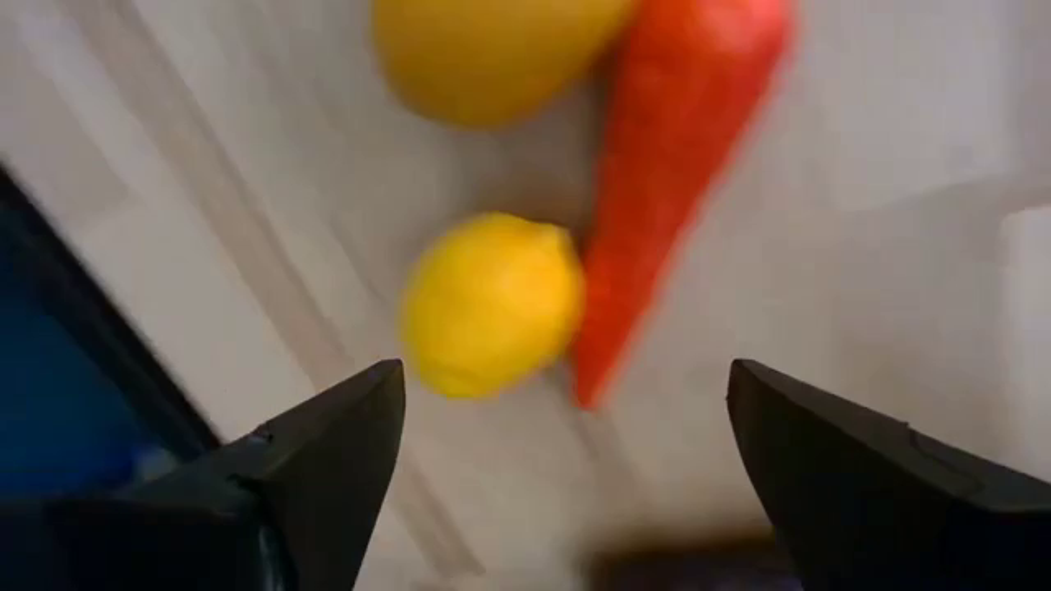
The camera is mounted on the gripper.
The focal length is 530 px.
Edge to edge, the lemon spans 6.7 centimeters.
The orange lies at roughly 12.5 centimeters from the camera.
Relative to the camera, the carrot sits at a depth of 15.1 centimeters.
